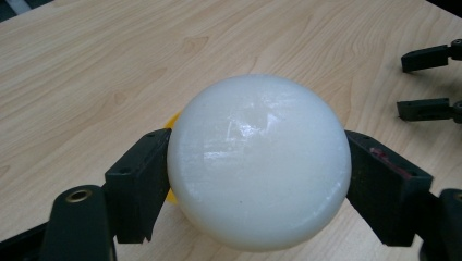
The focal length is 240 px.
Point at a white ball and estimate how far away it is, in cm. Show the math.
Position in the image: (258, 161)
Opposite edges: (168, 163), (350, 163)
Apparent size = 350 - 168 = 182 px
True size: about 6.2 cm
Distance = focal length * true size / apparent size = 240 * 6.2 / 182 = 8.2 cm
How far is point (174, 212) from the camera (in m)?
0.190
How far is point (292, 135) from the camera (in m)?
0.079
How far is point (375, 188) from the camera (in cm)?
7.4
